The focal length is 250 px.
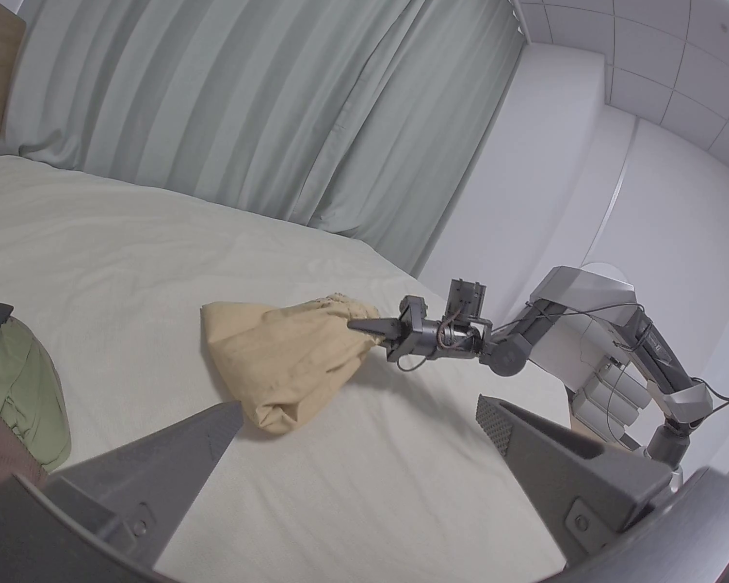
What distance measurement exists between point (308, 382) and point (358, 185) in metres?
1.34

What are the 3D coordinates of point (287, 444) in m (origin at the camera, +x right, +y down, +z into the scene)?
(-0.084, 0.172, 0.250)

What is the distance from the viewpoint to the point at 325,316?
1.170 feet

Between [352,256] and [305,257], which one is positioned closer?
[305,257]

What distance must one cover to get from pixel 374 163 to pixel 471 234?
3.686 feet

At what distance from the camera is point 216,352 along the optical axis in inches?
11.09

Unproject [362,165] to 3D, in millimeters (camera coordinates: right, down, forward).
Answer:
(-7, -719, 1340)

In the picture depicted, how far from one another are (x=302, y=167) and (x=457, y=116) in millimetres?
1261

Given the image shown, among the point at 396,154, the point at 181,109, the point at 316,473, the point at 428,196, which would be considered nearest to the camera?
the point at 316,473

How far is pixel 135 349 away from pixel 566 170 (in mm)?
2534

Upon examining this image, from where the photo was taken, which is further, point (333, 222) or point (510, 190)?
point (510, 190)

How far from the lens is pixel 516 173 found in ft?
5.86

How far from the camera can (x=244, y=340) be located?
295 millimetres

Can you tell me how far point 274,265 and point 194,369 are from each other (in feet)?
1.43

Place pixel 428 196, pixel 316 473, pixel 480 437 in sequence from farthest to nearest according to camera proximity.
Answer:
pixel 428 196 → pixel 480 437 → pixel 316 473

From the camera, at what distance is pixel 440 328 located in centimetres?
37.0

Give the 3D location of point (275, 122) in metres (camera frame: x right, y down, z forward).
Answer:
(-0.388, -0.738, 0.928)

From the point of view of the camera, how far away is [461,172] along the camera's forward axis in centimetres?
185.4

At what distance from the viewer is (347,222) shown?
150.9 centimetres

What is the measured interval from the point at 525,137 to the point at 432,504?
2.47 meters

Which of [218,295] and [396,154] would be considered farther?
[396,154]

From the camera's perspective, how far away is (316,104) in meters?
0.99

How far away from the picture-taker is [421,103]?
1.30 m
